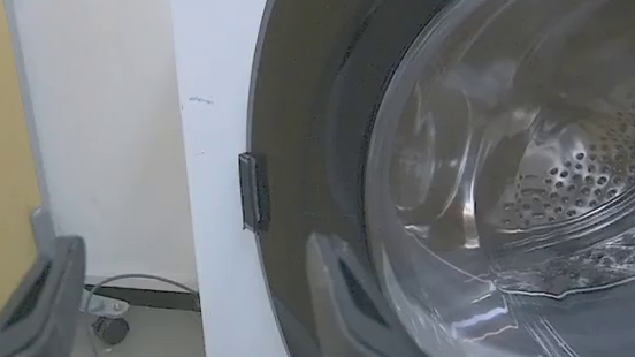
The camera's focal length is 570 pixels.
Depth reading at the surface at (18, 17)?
Maybe 101.8 cm.
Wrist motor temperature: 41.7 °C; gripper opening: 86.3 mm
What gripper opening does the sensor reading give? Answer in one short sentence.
The gripper opening reads 86.3 mm.
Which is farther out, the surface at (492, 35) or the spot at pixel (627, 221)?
It would be the spot at pixel (627, 221).
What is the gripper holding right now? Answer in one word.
Nothing
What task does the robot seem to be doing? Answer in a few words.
Opening a washing machine door
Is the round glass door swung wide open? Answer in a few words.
No, it's closed
